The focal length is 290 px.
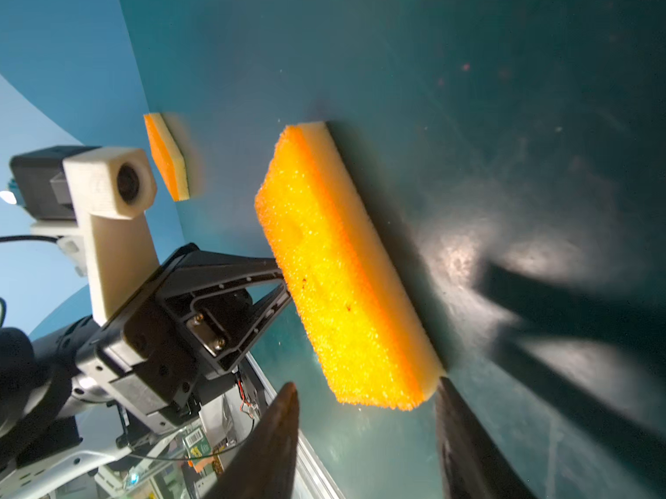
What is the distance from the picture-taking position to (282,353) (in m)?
0.30

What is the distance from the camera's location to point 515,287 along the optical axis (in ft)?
0.27

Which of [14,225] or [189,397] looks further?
[14,225]

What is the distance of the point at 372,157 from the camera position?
11.5 cm

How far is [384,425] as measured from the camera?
0.17 metres

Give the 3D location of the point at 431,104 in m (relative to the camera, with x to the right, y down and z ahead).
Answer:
(0.031, -0.043, 0.087)

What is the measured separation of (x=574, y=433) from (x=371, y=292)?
7.3 centimetres

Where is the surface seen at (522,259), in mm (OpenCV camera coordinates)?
(54, 3, 79)

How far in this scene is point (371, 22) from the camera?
9.6cm

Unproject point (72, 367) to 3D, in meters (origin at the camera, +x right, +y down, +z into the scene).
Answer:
(-0.154, 0.065, 0.196)

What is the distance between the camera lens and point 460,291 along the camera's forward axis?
10.0cm

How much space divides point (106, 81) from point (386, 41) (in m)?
0.63

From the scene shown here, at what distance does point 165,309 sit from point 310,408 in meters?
0.16

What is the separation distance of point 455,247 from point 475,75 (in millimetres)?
49

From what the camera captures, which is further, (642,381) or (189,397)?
(189,397)

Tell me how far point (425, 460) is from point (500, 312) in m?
0.10

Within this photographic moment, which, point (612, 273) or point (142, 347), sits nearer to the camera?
point (612, 273)

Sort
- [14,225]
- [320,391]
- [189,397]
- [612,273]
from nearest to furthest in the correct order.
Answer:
[612,273] < [189,397] < [320,391] < [14,225]

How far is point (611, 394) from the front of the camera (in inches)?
2.81

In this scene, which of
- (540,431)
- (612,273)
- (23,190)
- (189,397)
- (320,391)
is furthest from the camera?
(320,391)

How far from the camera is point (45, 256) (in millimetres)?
588

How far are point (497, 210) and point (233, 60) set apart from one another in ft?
0.64

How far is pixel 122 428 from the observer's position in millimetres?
393
